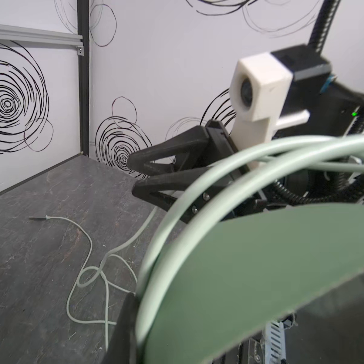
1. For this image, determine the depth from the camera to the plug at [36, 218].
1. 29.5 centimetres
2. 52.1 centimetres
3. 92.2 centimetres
2.
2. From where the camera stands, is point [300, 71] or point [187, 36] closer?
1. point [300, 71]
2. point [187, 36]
1.
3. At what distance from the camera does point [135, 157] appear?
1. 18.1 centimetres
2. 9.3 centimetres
1.
